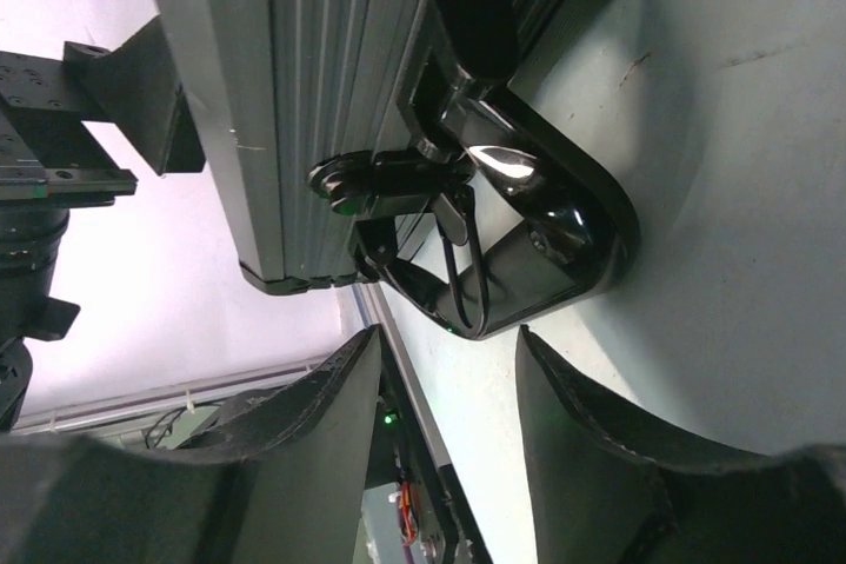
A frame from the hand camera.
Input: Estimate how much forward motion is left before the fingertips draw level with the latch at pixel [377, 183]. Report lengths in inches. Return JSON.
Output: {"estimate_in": 1.6}
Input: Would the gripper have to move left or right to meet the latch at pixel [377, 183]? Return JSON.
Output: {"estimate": "left"}
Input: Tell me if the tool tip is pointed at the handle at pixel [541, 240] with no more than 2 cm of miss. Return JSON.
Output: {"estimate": false}
